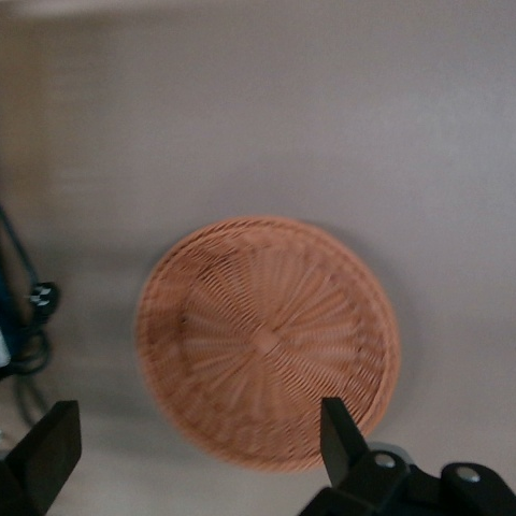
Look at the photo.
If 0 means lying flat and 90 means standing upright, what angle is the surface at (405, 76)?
0°

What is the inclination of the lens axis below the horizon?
75°

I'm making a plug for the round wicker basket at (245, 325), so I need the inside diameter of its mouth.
27.3 cm

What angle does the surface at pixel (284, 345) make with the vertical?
89°

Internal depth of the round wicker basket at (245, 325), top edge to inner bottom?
4.2 cm

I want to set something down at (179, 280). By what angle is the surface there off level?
52°

